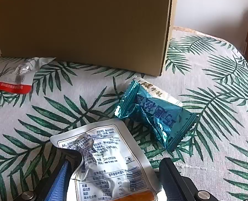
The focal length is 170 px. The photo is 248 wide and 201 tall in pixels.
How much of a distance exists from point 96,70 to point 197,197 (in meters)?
0.188

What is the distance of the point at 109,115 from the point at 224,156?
0.369 ft

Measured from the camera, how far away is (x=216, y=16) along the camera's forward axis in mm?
1584

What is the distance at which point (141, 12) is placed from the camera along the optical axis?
15.9 centimetres

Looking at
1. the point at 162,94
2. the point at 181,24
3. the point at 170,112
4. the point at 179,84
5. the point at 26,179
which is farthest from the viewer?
the point at 181,24

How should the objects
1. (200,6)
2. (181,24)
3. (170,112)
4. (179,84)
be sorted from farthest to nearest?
(181,24), (200,6), (179,84), (170,112)

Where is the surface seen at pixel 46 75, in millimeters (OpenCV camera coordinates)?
(-105, -37, 213)

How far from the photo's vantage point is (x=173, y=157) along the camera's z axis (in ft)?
0.413

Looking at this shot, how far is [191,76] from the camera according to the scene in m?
0.216

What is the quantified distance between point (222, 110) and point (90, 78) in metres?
0.160

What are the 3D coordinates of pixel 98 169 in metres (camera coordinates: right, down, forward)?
(-0.017, 0.044, 0.103)

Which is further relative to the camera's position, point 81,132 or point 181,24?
point 181,24

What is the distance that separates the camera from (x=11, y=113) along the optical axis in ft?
0.515

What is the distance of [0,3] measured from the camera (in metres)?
0.182

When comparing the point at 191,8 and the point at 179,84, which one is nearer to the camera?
the point at 179,84

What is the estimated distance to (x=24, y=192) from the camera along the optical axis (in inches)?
2.58

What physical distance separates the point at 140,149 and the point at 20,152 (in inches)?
4.04

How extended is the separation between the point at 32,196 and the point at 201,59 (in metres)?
0.288

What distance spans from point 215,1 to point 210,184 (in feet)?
6.763

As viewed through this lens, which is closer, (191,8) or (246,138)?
(246,138)

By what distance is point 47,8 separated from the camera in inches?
7.06

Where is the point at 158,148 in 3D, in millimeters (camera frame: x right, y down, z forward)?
(29, 39, 132)

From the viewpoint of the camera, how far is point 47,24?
0.197 meters
